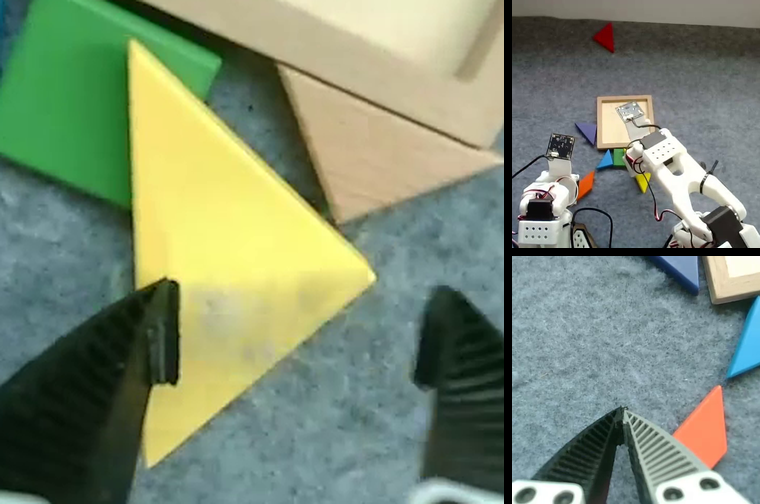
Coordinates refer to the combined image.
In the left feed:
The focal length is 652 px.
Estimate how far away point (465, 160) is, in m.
0.122
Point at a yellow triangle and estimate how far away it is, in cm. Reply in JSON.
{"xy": [220, 248], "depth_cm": 12.2}
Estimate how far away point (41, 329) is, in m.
0.145
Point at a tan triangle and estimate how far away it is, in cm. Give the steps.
Location: (372, 153)
Edge pixels: (350, 219), (393, 114)
Size in pixels = √((393 − 350)² + (219 − 114)²) = 113 px
True size ≈ 2.2 cm
Distance from the camera = focal length × true size / size in pixels = 652 × 2.2 / 113 = 12.7 cm
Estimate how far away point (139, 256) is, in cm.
12.5
